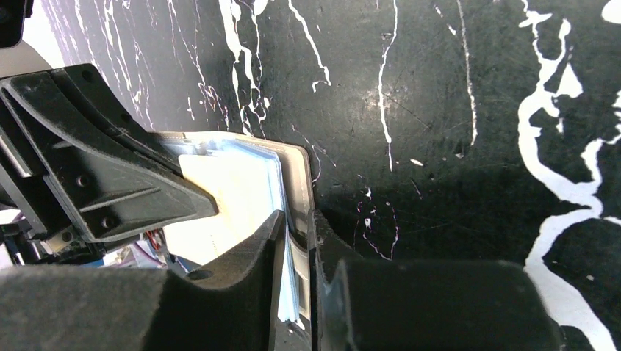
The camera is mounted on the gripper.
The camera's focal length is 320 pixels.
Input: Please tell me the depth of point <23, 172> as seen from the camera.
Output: around 17.2 centimeters
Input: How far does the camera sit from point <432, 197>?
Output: around 10.3 centimeters
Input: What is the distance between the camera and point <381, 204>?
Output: around 12.0 centimeters
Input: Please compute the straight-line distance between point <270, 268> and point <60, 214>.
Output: around 17.1 centimeters
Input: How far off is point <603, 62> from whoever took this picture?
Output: around 6.3 centimeters
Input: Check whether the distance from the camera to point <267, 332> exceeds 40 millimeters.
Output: yes
